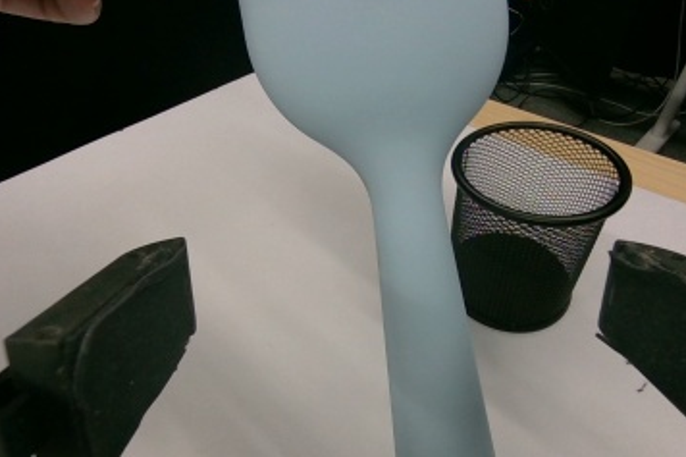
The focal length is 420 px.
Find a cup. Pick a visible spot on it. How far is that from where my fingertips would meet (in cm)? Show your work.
Where the fingertips would meet: pixel (390, 249), depth: about 11.2 cm
Cup: pixel (540, 176), depth: about 26.5 cm
Ahead = object depth - fingertip depth = 26.5 - 11.2 = 15.3 cm
Right of the fingertips: about 10.7 cm
Down from the fingertips: about -3.7 cm
Total distance = sqrt(ahead^2 + right^2 + down^2) = sqrt(15.3^2 + 10.7^2 + (-3.7)^2) = 19.0 cm
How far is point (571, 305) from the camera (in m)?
0.272
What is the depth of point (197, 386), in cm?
24.5
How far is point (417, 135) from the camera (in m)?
0.113
